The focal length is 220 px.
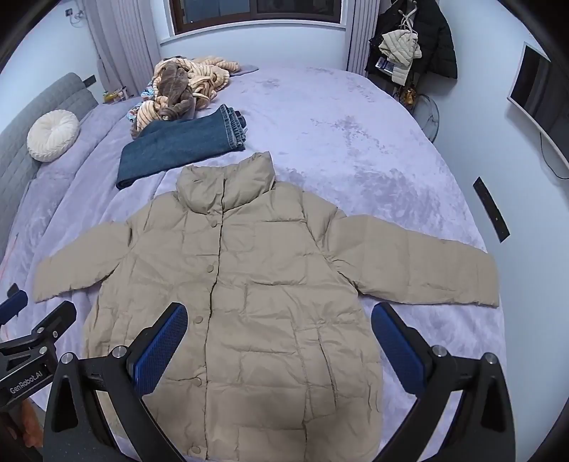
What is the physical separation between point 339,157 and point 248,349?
52.4cm

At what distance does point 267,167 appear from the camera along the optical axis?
0.442 metres

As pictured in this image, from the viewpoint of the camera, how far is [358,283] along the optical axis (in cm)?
35.3

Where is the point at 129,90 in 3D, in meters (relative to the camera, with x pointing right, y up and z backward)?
(-1.377, 1.401, -1.288)

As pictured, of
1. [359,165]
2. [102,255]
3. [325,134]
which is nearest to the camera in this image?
[102,255]

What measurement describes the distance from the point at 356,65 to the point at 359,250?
1657mm

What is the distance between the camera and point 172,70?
63.3 centimetres

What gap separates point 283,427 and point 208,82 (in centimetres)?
108.6

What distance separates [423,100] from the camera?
1.248m

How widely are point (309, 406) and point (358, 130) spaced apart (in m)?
0.771

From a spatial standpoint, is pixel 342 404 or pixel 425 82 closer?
pixel 342 404

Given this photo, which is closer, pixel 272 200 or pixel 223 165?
pixel 272 200

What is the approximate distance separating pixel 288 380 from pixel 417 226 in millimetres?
418

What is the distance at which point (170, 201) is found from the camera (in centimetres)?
45.8

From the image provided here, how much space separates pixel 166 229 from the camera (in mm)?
438

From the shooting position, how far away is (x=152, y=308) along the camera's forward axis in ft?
1.092

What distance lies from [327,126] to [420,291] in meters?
0.589

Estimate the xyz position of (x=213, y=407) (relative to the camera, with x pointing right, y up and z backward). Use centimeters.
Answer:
(-9.7, -24.6, -24.6)

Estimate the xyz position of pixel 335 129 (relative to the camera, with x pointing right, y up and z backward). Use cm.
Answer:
(19.0, 38.1, -65.0)

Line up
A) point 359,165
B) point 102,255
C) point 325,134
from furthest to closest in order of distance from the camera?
point 325,134 → point 359,165 → point 102,255

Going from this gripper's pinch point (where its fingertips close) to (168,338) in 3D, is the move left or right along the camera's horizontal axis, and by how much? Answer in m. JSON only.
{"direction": "left", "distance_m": 0.049}

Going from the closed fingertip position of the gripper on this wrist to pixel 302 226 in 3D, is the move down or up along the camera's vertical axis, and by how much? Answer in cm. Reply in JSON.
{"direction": "up", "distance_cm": 6.7}

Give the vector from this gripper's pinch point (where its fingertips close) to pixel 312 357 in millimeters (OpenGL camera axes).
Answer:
(50, -137, -165)

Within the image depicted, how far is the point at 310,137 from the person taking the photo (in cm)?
62.1

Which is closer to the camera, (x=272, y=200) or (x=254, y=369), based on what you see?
(x=254, y=369)

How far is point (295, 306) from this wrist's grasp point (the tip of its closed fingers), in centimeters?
22.0

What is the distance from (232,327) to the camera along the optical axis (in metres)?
0.318
